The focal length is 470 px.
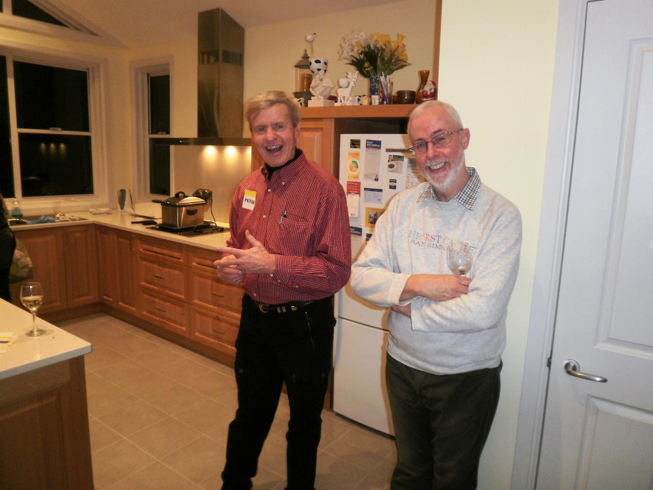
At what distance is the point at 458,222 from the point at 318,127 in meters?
1.49

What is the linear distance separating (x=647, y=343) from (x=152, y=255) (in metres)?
3.41

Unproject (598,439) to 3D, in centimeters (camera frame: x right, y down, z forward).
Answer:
(89, 64, 153)

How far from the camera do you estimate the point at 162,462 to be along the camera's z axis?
2.35 m

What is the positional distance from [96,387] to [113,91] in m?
3.15

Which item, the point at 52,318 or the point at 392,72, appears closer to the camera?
the point at 392,72

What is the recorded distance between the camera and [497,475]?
5.63 feet

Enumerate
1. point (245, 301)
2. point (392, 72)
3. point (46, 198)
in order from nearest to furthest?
point (245, 301)
point (392, 72)
point (46, 198)

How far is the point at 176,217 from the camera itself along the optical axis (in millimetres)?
3764

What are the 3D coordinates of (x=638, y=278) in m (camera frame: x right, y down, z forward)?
(0.93, 0.10, 1.39)

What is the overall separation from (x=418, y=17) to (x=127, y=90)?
131 inches

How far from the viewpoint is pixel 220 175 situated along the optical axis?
414cm

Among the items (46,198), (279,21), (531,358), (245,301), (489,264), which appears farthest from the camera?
(46,198)

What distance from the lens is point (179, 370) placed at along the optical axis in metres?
3.38

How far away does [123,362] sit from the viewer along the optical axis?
3455 millimetres

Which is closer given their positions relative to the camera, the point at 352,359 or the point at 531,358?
the point at 531,358

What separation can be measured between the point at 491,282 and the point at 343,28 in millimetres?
2644

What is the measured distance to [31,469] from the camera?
62.6 inches

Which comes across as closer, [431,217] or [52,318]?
[431,217]

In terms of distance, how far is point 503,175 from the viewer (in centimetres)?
158

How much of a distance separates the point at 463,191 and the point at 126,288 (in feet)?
11.7

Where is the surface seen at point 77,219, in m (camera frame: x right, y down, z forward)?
(-2.26, -0.23, 4.21)

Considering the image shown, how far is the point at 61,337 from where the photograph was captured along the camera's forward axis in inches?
65.8
